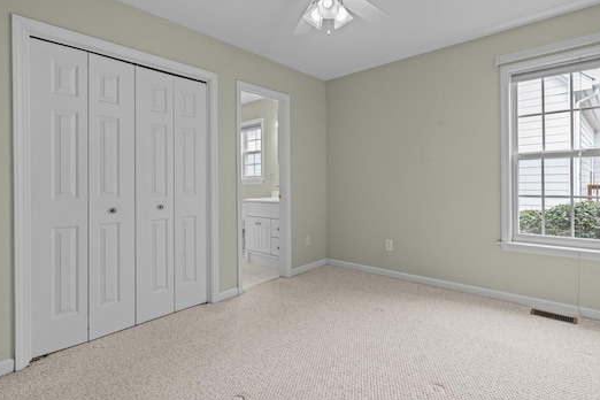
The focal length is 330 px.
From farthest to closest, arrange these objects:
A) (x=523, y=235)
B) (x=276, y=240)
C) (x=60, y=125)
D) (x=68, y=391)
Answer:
1. (x=276, y=240)
2. (x=523, y=235)
3. (x=60, y=125)
4. (x=68, y=391)

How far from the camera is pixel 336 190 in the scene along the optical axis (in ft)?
14.3

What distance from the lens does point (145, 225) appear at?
273 centimetres

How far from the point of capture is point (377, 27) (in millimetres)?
2850

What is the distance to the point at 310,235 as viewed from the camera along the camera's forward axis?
4281 millimetres

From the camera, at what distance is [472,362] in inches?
79.6

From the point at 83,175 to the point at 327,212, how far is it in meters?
2.85

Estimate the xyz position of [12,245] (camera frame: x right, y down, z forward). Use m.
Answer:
(-1.73, 0.27, 2.09)

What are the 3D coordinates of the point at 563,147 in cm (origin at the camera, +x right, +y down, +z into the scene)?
(226, -45, 269)

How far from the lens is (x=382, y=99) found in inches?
150

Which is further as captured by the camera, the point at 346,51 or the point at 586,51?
the point at 346,51

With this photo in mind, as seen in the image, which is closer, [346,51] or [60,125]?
[60,125]

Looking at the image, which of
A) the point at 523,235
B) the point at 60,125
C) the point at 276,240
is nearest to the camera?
the point at 60,125

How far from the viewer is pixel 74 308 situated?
2.37 meters

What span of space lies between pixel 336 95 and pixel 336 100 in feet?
0.20

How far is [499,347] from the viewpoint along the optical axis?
2.19 m

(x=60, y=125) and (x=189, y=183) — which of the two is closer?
(x=60, y=125)

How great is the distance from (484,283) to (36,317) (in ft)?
11.8

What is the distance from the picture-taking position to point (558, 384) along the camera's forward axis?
1.78 m

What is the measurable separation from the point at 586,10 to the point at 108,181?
393 cm

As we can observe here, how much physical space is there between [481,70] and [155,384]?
141 inches

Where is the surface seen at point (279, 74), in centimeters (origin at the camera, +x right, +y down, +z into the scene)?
(-23, -146, 377)

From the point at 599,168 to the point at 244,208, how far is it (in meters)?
4.00
